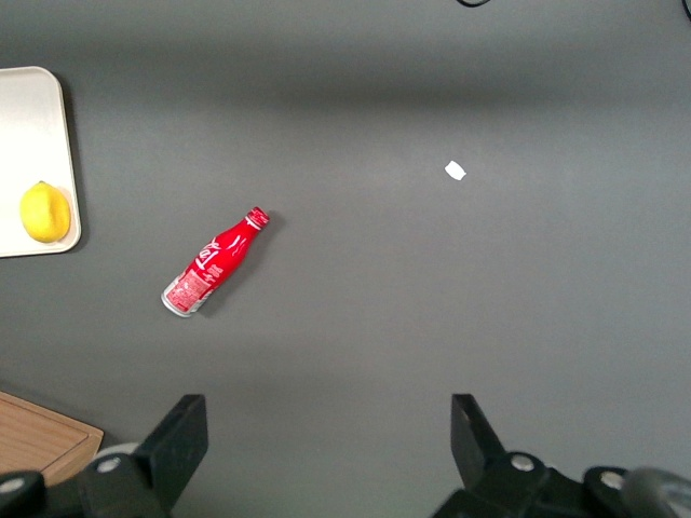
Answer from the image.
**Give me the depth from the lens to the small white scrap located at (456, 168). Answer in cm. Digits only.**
57.8

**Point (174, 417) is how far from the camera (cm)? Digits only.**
12.3

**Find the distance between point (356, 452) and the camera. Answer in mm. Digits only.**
630

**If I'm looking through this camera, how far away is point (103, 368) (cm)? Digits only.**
61.1

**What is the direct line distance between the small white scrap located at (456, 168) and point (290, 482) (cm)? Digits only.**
51.3

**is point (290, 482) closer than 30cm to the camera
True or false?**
false

